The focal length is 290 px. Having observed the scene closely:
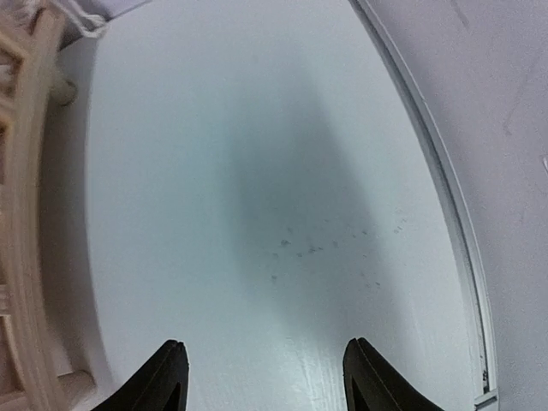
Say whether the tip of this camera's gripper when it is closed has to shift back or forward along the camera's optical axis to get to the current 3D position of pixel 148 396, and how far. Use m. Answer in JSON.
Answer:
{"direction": "back", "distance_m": 0.028}

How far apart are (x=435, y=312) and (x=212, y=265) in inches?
8.47

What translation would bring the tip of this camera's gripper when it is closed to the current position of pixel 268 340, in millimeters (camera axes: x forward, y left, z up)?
(156, -1, -70)

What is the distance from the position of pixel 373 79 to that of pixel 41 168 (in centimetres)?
44.7

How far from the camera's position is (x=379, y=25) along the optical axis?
0.973 feet

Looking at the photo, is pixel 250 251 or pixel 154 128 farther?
pixel 154 128

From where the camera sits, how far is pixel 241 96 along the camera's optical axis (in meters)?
0.301

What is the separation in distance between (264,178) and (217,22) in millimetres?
228

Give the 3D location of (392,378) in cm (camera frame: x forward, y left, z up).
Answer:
(6.5, -3.4, -4.6)

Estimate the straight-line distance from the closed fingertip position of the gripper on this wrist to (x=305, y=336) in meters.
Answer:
0.169

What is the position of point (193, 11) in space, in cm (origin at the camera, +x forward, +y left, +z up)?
(34.2, 10.4, 27.3)

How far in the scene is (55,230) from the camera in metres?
0.308

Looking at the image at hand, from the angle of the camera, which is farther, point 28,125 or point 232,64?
point 232,64

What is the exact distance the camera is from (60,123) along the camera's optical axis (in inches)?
13.45

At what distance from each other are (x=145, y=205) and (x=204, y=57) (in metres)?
0.187

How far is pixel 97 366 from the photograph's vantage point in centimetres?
26.7

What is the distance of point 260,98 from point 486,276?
0.298 meters

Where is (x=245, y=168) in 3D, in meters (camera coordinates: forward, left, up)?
(0.284, 0.022, 0.037)

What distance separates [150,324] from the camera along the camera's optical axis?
26.8 centimetres

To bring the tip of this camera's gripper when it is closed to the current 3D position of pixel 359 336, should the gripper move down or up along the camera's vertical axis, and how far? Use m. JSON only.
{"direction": "down", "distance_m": 0.065}

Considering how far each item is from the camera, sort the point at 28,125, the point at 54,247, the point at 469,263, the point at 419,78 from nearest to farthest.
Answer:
the point at 28,125 → the point at 469,263 → the point at 419,78 → the point at 54,247

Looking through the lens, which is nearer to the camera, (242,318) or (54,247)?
(242,318)

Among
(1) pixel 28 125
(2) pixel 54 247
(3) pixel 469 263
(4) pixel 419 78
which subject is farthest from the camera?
(2) pixel 54 247

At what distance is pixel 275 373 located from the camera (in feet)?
0.795

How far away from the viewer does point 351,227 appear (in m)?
0.258

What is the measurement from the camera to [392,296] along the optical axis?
241mm

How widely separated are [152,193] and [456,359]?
1.157 feet
